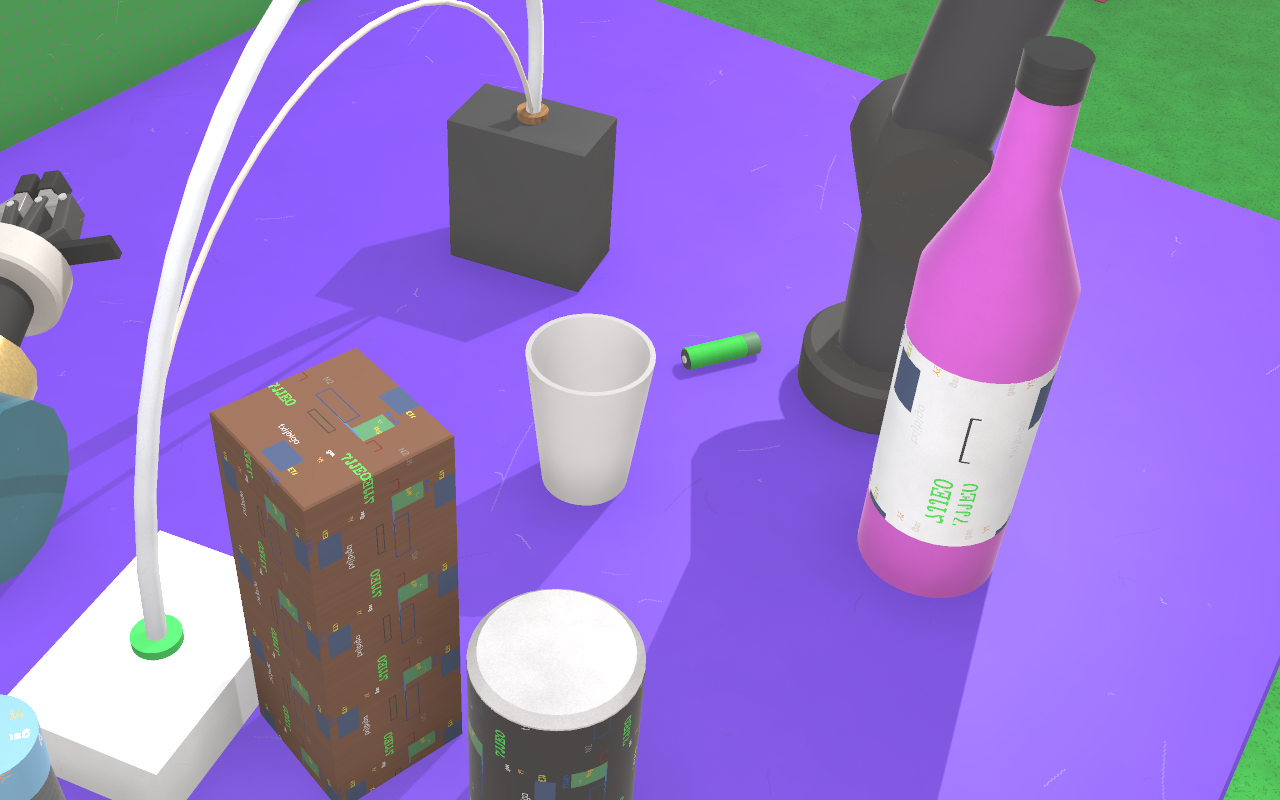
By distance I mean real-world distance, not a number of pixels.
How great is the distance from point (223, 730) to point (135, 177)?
509 mm

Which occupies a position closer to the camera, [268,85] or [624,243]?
[624,243]

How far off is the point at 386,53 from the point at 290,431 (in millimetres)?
703

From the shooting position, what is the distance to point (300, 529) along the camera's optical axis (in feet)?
1.817

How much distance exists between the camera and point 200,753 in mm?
666

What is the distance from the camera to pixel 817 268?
1015 millimetres

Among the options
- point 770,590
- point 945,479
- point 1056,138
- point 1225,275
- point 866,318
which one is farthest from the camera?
point 1225,275

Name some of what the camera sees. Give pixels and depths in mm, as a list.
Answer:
- bottle (980, 347): 681 mm
- box (346, 568): 578 mm

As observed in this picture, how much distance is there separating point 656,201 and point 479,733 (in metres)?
0.542

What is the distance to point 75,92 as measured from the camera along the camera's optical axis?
1.097 m

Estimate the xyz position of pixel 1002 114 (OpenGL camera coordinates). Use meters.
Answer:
(0.189, 0.149, -0.772)

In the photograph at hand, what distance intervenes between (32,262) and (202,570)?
8.34 inches

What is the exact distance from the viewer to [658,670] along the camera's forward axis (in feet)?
2.432

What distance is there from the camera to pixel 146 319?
928 mm

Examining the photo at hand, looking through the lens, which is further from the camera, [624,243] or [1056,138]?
[624,243]

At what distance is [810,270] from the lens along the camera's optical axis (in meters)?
1.013

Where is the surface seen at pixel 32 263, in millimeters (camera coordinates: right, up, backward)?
(-329, 74, -800)

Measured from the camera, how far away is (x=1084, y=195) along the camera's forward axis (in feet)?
3.638
